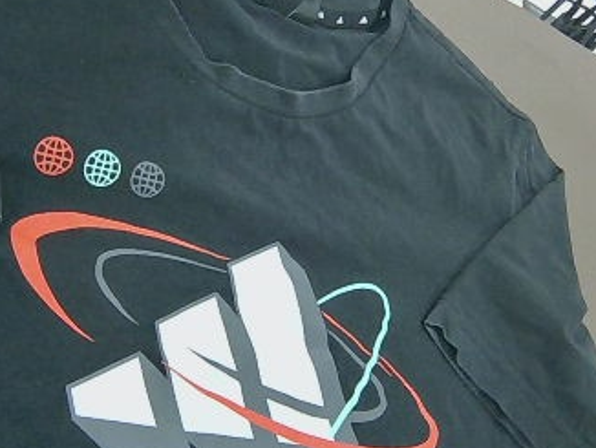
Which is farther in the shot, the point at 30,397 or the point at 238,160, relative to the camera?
the point at 238,160

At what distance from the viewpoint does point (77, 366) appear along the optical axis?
366 mm

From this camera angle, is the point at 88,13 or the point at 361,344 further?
the point at 361,344

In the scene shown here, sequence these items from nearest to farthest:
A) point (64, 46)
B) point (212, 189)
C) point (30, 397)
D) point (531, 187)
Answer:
point (30, 397)
point (64, 46)
point (212, 189)
point (531, 187)

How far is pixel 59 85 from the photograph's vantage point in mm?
389

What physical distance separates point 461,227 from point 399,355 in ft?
0.34

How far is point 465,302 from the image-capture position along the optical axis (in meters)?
0.52

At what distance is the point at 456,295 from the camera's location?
1.683ft

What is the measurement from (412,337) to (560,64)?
0.961ft

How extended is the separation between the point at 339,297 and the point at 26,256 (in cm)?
17.4

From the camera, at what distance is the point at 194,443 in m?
0.39

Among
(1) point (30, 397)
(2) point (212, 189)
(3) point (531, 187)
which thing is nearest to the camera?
(1) point (30, 397)

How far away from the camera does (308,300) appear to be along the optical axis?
0.45 meters

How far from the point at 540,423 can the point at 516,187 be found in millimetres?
156

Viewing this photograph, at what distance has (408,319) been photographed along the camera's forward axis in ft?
1.61

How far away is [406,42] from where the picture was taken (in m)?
0.54

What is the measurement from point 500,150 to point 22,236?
1.112 feet

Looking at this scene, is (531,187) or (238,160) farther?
(531,187)

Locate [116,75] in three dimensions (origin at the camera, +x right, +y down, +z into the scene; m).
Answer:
(-0.088, -0.072, 0.408)

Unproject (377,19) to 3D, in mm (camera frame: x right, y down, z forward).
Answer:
(50, -130, 536)

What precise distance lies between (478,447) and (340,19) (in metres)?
0.27

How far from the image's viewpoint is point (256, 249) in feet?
1.44

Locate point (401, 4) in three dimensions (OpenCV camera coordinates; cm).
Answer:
(6.6, -14.0, 53.8)
